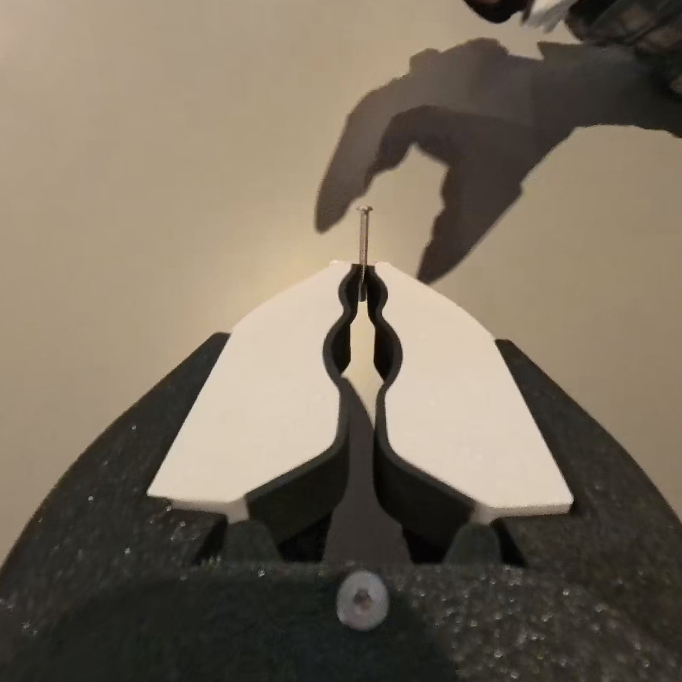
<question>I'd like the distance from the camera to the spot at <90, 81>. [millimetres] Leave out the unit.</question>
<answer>235</answer>
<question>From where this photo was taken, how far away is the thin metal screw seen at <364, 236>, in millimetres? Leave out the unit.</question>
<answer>222</answer>
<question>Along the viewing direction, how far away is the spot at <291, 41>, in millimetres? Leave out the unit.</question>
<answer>259</answer>
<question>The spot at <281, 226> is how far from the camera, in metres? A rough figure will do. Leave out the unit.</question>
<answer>0.22</answer>
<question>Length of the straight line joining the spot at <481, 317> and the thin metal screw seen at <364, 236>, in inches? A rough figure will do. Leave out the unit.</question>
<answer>3</answer>
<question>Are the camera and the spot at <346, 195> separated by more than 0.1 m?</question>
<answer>yes</answer>
